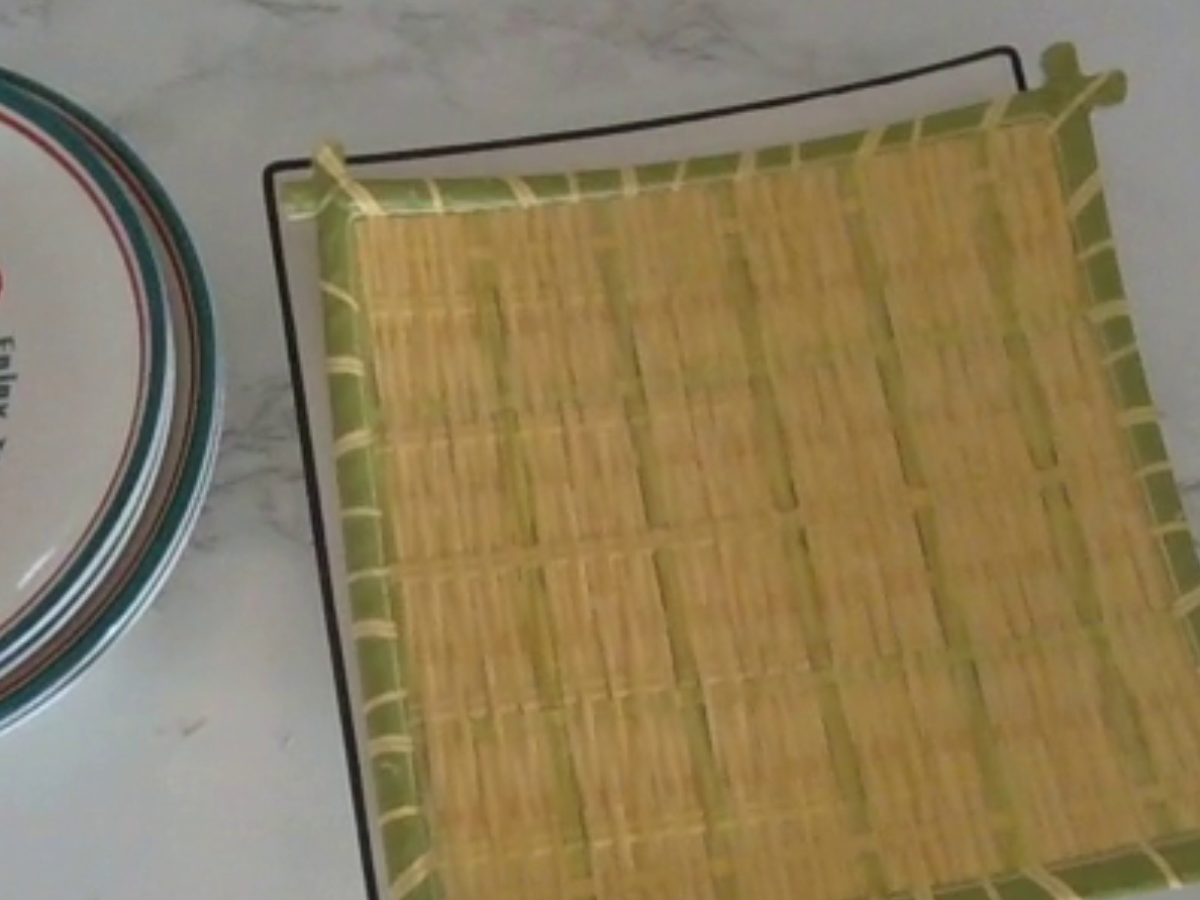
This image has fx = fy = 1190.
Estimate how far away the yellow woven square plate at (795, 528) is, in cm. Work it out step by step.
Actual size ≈ 21.9 cm
Edges: (329, 602), (1170, 471)
Size in pixels = √((1170 − 329)² + (602 − 471)²) = 851 px
Depth = focal length × actual size / size in pixels = 1190 × 21.9 / 851 = 30.6 cm
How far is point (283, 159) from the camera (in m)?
0.349
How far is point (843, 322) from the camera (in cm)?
31.8
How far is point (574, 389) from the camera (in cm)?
31.5
